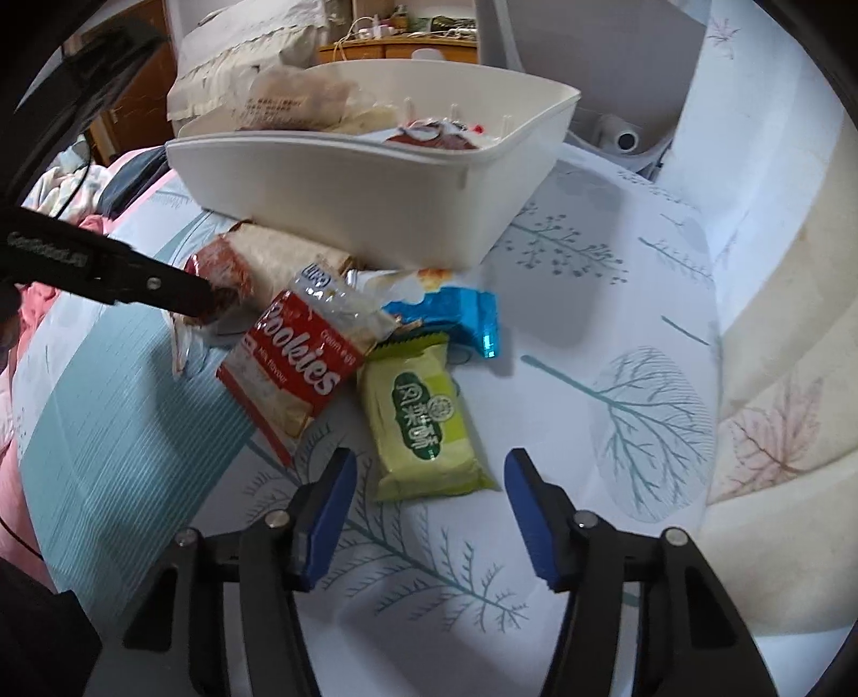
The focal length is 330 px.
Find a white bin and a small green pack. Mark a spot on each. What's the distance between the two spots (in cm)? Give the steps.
White bin: at (400, 206), depth ≈ 12.6 cm
Small green pack: at (409, 400), depth ≈ 13.2 cm
Offset across the image ≈ 8.1 cm
Depth offset = 13.2 − 12.6 = 0.6 cm
Distance = √(offset across the image² + depth offset²) = √(8.1² + 0.6²) = 8.1 cm
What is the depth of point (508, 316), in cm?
17.2
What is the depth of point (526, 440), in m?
0.140
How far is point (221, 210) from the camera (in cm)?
21.5
